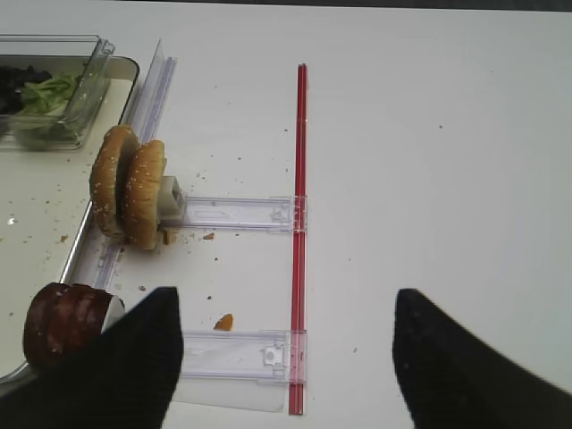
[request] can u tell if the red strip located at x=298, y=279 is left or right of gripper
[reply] right
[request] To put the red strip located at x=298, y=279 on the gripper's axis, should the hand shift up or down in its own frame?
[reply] down
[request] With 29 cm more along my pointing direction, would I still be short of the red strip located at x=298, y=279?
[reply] no
